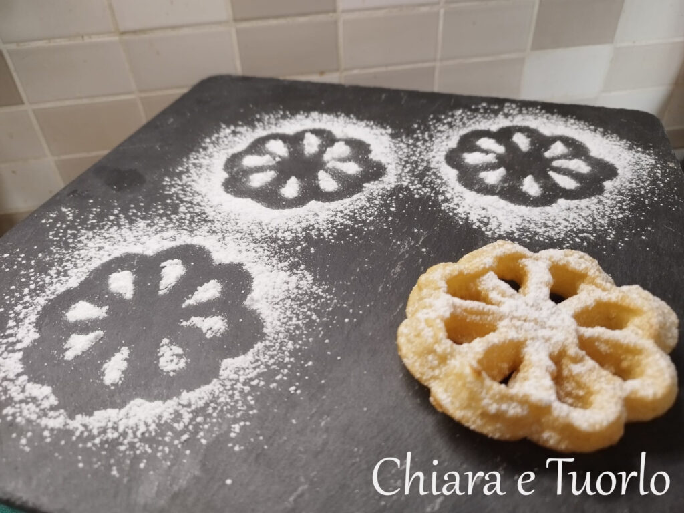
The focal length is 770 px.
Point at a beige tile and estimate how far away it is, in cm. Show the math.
Location: (71, 69)
Edges: (15, 69), (127, 69)
Apparent size = 127 - 15 = 112 px
Actual size ≈ 9.5 cm
Distance = focal length × actual size / apparent size = 770 × 9.5 / 112 = 65.3 cm
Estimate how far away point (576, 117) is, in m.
0.578
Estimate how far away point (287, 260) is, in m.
0.454
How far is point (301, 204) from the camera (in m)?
0.498
